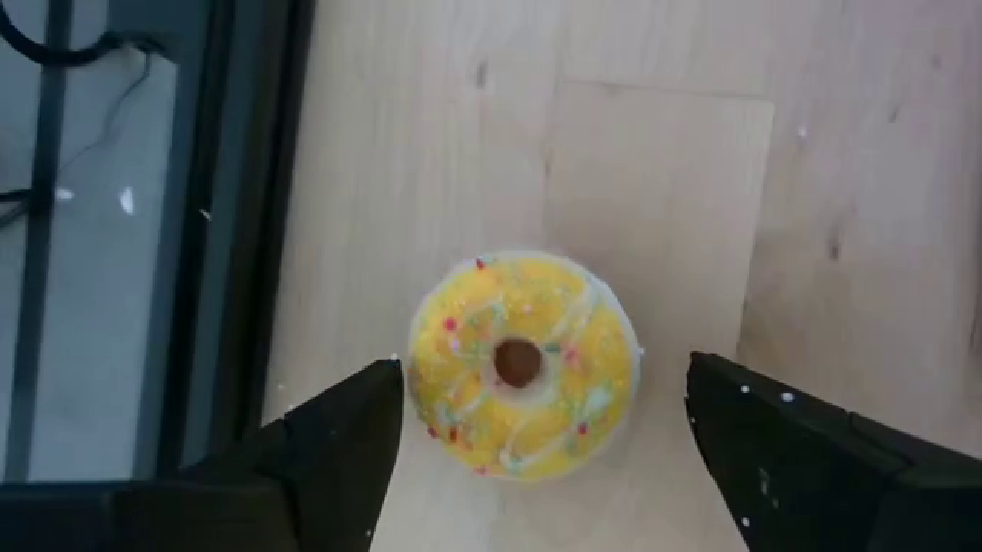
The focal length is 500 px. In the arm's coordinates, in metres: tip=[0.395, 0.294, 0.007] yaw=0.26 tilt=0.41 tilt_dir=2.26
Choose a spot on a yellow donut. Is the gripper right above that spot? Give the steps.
Yellow donut: at (523, 405)
Where the gripper would land: (541, 367)
Gap right in the picture ~ -0.003 m
Gap up in the picture ~ -0.008 m
Picture right, in the arm's axes = (cos(yaw), sin(yaw)) = (cos(0.26), sin(0.26)) = (0.966, 0.257)
Picture up, in the arm's axes = (-sin(yaw), cos(yaw)) = (-0.257, 0.966)
Move = gap right * picture right + gap up * picture up = -0.003 * (0.966, 0.257) + (-0.008) * (-0.257, 0.966) = (-0.001, -0.008) m
Target = tip + move = (0.395, 0.294) + (-0.001, -0.008) = (0.394, 0.286) m
Length of the move = sqrt((-0.001)**2 + (-0.008)**2) = 0.008 m
Lined up (within 0.02 m)? 0.008 < 0.02, so yes
